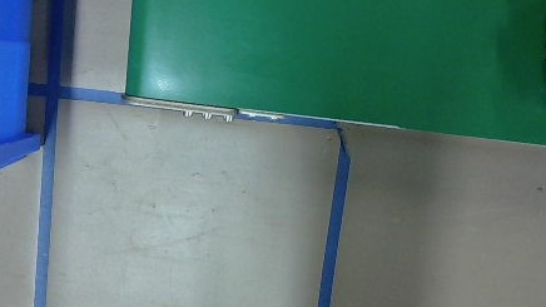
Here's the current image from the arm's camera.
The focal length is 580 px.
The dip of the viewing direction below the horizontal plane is 80 degrees.
